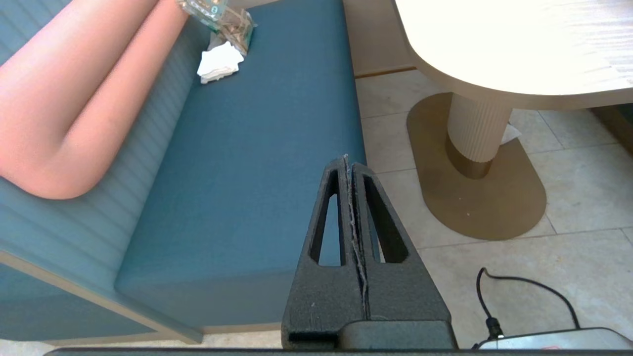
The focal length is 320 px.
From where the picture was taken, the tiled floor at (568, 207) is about 1081 mm away.
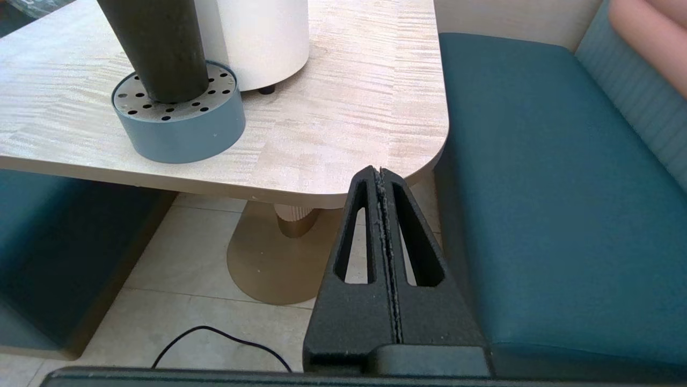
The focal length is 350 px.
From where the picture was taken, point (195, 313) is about 912 mm away.
